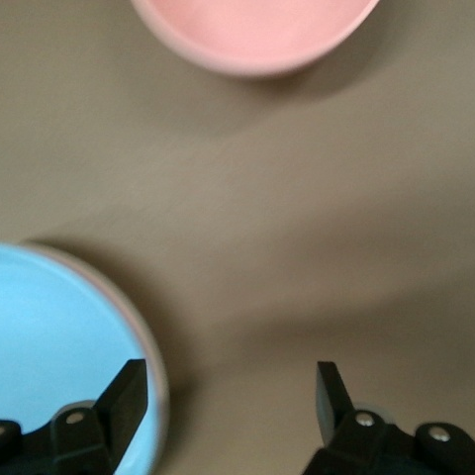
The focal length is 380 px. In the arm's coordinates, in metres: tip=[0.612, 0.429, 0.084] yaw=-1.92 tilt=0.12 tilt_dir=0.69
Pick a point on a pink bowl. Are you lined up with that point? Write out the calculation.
Pink bowl: at (232, 37)
Spot straight below the gripper: (255, 323)
Error right in the image ≈ -0.009 m
Error up in the image ≈ 0.171 m
Image right, in the arm's axes = (cos(yaw), sin(yaw)) = (cos(-1.92), sin(-1.92)) = (-0.342, -0.940)
Image up, in the arm's axes = (-sin(yaw), cos(yaw)) = (0.940, -0.342)
Move = error right × image right + error up × image up = -0.009 × (-0.342, -0.940) + 0.171 × (0.940, -0.342) = (0.164, -0.050) m
Target = tip + move = (0.612, 0.429) + (0.164, -0.050) = (0.776, 0.379) m
Distance to move = √(0.164² + (-0.050)²) = 0.171 m
Lined up (within 0.02 m)? 0.171 ≥ 0.02, so no
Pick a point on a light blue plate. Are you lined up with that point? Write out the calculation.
Light blue plate: at (36, 341)
Spot straight below the gripper: (255, 323)
Error right in the image ≈ -0.147 m
Error up in the image ≈ -0.013 m
Image right, in the arm's axes = (cos(yaw), sin(yaw)) = (cos(-1.92), sin(-1.92)) = (-0.342, -0.940)
Image up, in the arm's axes = (-sin(yaw), cos(yaw)) = (0.940, -0.342)
Move = error right × image right + error up × image up = -0.147 × (-0.342, -0.940) + (-0.013) × (0.940, -0.342) = (0.038, 0.143) m
Target = tip + move = (0.612, 0.429) + (0.038, 0.143) = (0.650, 0.572) m
Distance to move = √(0.038² + 0.143²) = 0.148 m
Lined up (within 0.02 m)? 0.148 ≥ 0.02, so no
